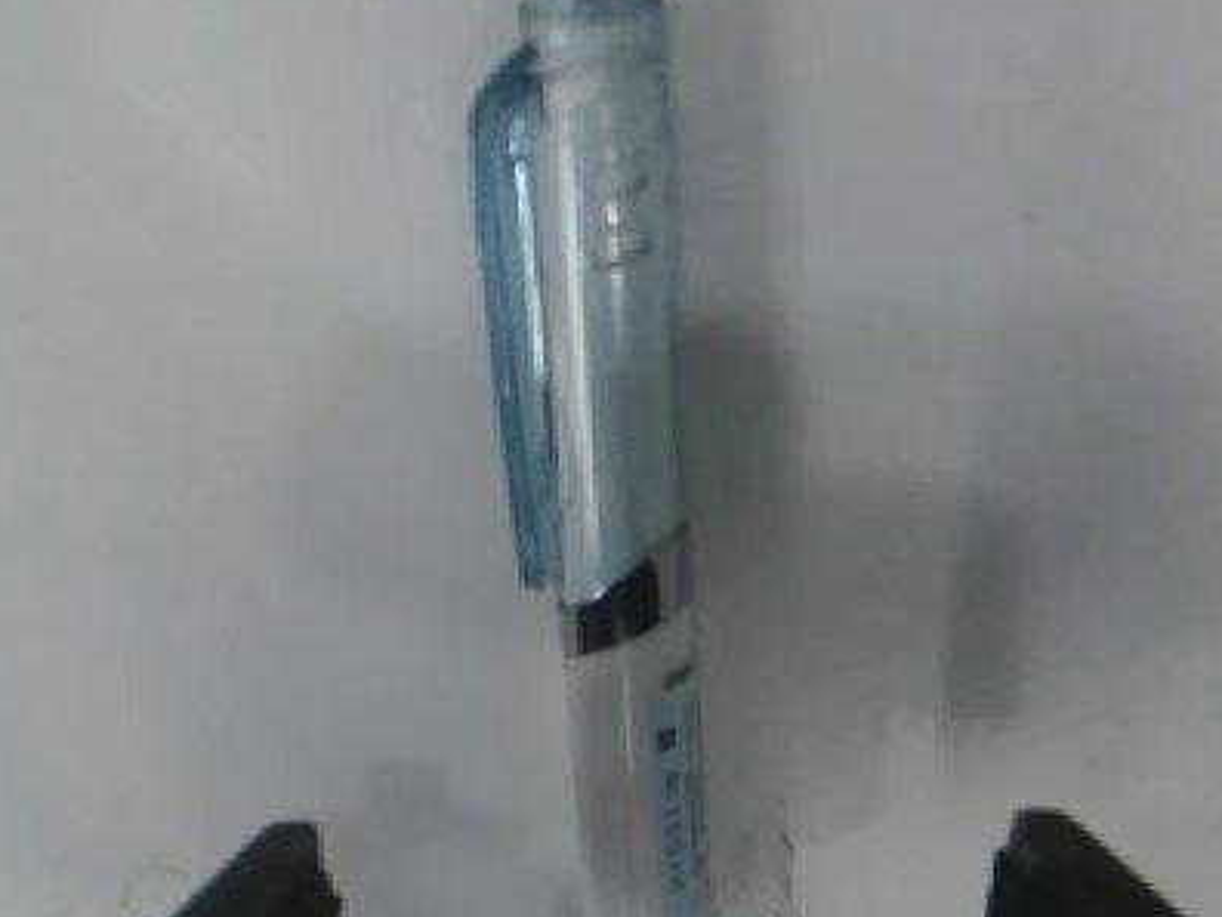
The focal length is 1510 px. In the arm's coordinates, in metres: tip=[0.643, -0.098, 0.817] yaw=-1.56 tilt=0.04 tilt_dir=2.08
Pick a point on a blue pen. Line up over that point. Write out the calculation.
Blue pen: pixel (615, 606)
Where the gripper would land: (654, 769)
Error right in the image ≈ -0.004 m
Error up in the image ≈ 0.016 m
Image right, in the arm's axes = (cos(yaw), sin(yaw)) = (cos(-1.56), sin(-1.56)) = (0.011, -1.000)
Image up, in the arm's axes = (-sin(yaw), cos(yaw)) = (1.000, 0.011)
Move = error right * image right + error up * image up = -0.004 * (0.011, -1.000) + 0.016 * (1.000, 0.011) = (0.016, 0.004) m
New position = tip + move = (0.643, -0.098) + (0.016, 0.004) = (0.659, -0.094) m
Distance to move = sqrt(0.016^2 + 0.004^2) = 0.016 m
Lined up before the move (within 0.02 m)? 0.016 < 0.02, so yes
